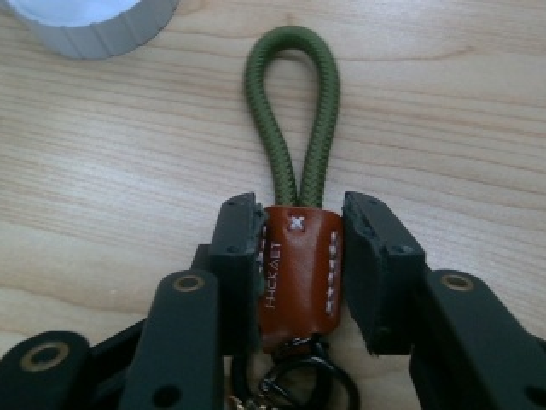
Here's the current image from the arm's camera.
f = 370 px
The photo places the spot at (116, 315) at a depth of 109 mm.
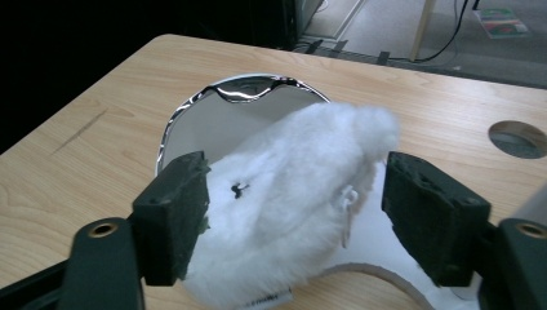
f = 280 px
The photo places the spot at (78, 185) at a depth of 310 mm.
